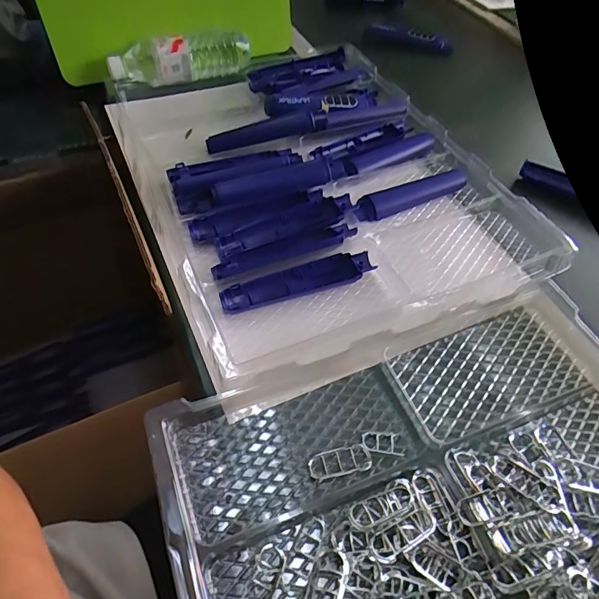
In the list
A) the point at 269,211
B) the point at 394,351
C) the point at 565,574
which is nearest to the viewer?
the point at 565,574

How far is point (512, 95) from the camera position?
3.458 ft

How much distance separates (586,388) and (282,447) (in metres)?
0.297

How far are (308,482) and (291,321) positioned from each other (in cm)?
15.8

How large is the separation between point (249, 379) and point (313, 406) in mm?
63

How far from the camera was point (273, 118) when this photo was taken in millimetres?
632

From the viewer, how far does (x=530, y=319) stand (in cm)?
48.3

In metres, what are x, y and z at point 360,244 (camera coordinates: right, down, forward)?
(0.070, -0.064, 0.522)

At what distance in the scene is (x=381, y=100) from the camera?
70.6 cm

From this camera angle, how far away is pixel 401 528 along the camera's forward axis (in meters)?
0.340

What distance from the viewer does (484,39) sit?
1006mm

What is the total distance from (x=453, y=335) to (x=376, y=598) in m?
0.247

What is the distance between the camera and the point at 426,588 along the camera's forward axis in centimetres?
31.6

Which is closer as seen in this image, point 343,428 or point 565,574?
point 565,574

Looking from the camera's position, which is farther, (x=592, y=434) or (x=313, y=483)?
(x=592, y=434)

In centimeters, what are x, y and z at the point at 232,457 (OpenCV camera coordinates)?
(-5.5, 13.0, 37.6)

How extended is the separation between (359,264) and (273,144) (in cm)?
24.2

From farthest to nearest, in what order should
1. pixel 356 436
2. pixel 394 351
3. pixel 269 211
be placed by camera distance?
pixel 269 211 → pixel 394 351 → pixel 356 436

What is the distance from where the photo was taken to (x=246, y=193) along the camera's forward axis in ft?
1.768

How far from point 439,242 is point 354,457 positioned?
28.5 cm

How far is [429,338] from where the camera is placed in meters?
0.453

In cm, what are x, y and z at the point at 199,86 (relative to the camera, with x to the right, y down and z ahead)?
(-16.7, -35.4, 75.7)

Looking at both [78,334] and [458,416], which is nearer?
[458,416]
